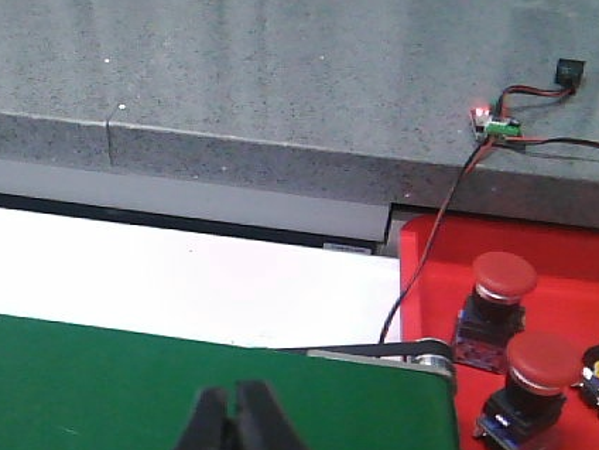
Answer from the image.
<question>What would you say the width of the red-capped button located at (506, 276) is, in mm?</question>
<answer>Approx. 35 mm</answer>
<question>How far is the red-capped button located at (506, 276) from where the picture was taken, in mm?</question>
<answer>Approx. 417 mm</answer>
